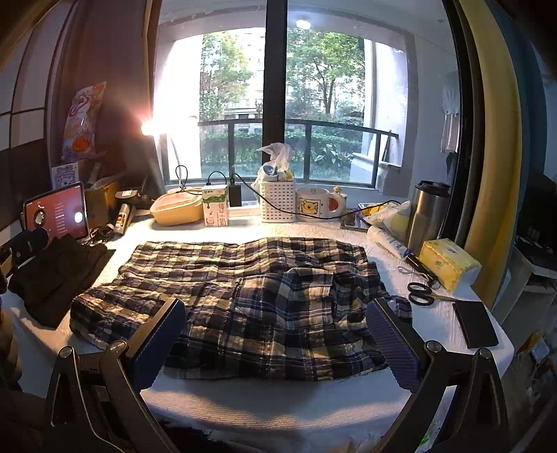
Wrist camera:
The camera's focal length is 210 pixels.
Of the yellow box at 178,209 and the point at 430,223, which has the smaller depth? The point at 430,223
Give me the range from the camera to the point at 447,266. I need it in cm. 29.9 cm
How much distance separates the camera from the point at 288,291 in cm? 25.7 cm
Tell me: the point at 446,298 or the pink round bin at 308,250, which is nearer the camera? No pink round bin visible
